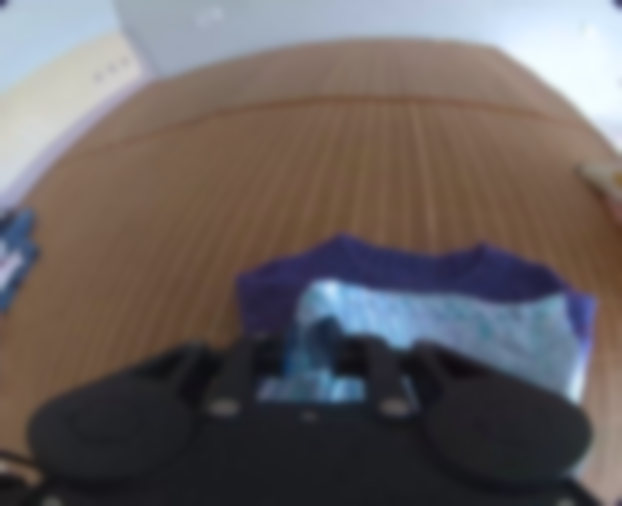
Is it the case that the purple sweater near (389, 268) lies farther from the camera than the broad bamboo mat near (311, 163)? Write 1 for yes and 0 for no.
0
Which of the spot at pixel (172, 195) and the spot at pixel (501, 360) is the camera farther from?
Probably the spot at pixel (172, 195).
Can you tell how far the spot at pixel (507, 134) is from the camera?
Approximately 35.4 centimetres.
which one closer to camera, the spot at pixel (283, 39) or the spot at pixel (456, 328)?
Looks like the spot at pixel (456, 328).
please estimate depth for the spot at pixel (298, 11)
94.0 centimetres from the camera.
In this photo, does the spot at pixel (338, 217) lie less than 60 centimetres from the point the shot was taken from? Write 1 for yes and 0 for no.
1
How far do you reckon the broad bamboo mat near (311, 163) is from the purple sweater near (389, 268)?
Close to 21.4 centimetres.
